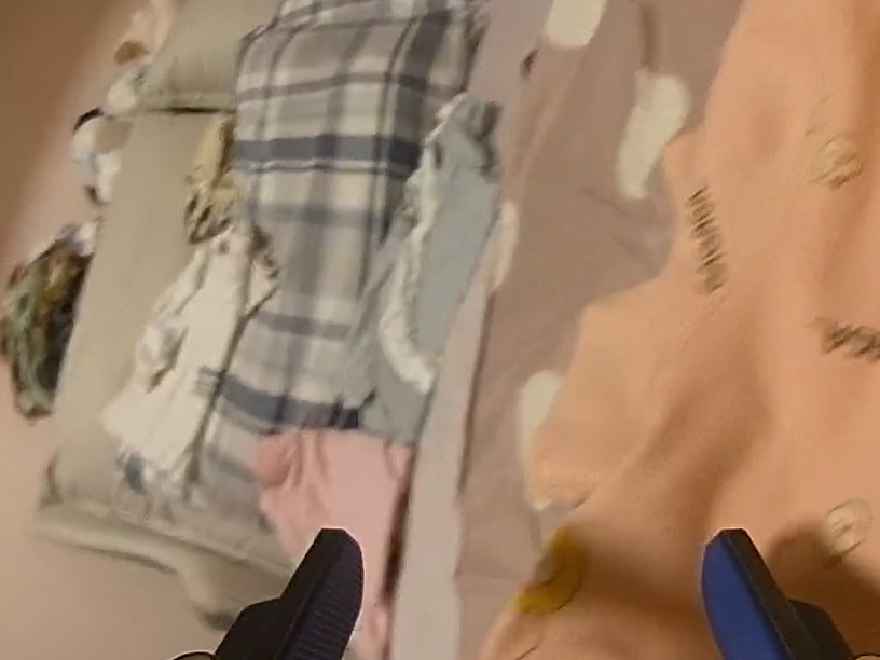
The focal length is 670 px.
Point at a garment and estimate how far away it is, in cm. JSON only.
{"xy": [427, 260], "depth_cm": 58.4}
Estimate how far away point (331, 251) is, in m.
0.630
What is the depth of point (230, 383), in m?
0.641
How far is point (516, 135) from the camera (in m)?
0.457
